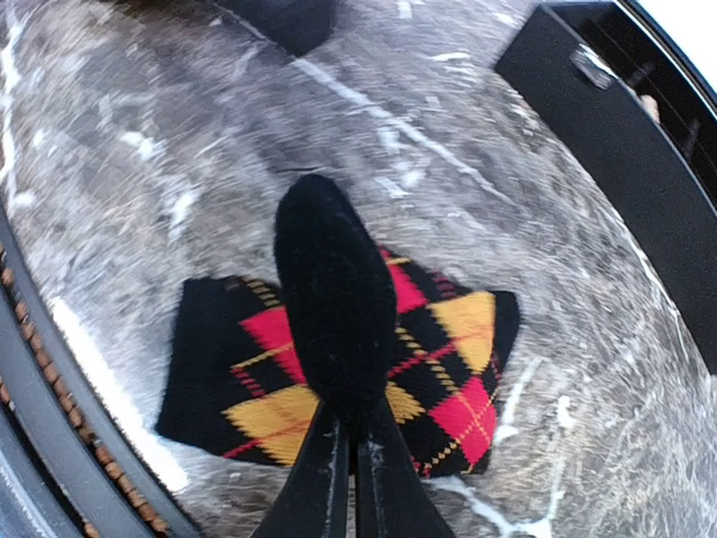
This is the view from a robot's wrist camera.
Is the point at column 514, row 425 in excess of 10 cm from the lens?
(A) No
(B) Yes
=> (B) Yes
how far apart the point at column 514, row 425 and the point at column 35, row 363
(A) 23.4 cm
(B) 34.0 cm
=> (A) 23.4 cm
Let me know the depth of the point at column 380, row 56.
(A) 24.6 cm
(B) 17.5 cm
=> (A) 24.6 cm
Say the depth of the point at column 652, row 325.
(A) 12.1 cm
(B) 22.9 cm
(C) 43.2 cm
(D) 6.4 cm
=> (B) 22.9 cm
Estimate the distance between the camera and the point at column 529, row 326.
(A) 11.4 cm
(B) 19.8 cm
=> (B) 19.8 cm
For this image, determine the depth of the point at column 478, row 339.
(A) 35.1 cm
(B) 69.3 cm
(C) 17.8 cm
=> (C) 17.8 cm
